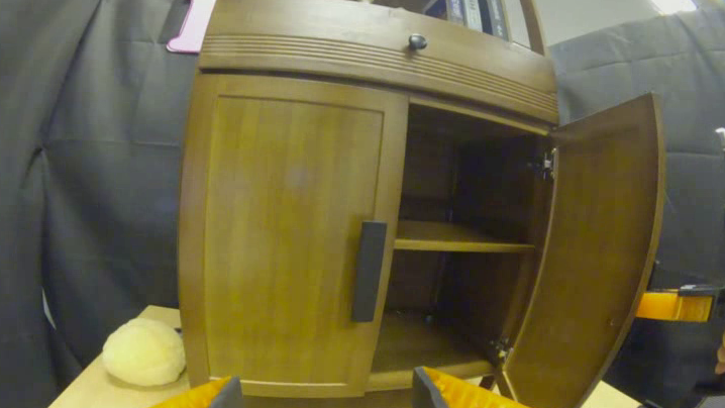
Find the distance between the shoe cabinet at (374, 41) and the camera. In mm, please. Format: JSON Answer: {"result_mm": 446}
Between point (138, 184) and point (243, 236), which is at greater depth? Format: JSON Answer: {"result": "point (138, 184)"}
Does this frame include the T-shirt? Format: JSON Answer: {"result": false}
What's the range from the camera to point (291, 297) (mm)? Format: JSON Answer: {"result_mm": 438}
